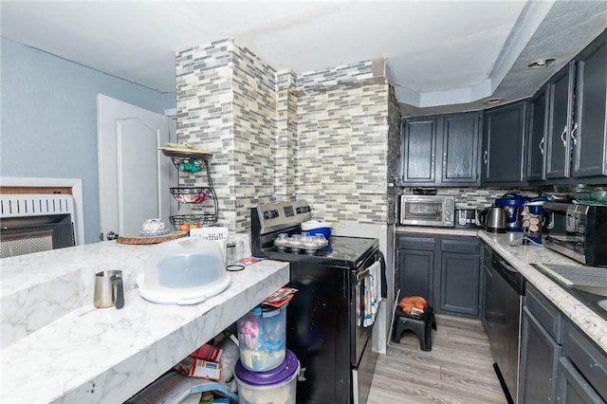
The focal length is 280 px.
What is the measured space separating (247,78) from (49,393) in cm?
176

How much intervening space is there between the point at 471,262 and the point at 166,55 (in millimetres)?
3093

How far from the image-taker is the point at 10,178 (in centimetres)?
170

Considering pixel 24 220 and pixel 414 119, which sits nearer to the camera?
pixel 24 220

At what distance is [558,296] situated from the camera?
110cm

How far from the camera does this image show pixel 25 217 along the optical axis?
5.37 feet

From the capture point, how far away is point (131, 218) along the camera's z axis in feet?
7.29

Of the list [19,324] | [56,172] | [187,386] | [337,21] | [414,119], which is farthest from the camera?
[414,119]

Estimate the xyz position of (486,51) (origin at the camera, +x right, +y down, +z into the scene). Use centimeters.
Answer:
(121, -99, 186)

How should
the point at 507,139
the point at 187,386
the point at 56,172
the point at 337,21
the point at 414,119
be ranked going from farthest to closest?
the point at 414,119 → the point at 507,139 → the point at 56,172 → the point at 337,21 → the point at 187,386

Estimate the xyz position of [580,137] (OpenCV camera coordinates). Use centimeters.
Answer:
(154, -36, 156)

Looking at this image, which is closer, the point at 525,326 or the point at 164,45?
the point at 525,326

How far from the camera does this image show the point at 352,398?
1.54 meters

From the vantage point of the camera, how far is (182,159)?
67.7 inches

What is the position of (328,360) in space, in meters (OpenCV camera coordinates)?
(0.14, 0.87, 1.54)

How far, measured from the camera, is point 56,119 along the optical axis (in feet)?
6.36

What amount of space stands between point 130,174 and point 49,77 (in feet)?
2.56

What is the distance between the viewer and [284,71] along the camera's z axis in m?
2.17

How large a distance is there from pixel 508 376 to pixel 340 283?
1.21 m

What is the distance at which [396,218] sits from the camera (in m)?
2.97

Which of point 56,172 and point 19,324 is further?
point 56,172

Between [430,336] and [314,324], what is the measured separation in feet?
4.16

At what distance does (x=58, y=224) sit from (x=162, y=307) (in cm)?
133
